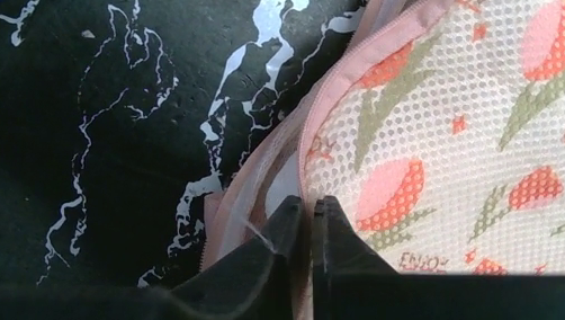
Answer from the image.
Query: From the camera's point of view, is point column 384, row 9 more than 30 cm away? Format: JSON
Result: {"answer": false}
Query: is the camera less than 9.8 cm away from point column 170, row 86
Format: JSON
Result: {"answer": false}
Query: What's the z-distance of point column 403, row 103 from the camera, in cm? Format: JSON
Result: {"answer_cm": 14.9}
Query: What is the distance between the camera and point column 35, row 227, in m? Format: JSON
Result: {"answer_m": 0.179}
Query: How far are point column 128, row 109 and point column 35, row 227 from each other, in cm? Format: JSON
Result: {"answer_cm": 5.2}
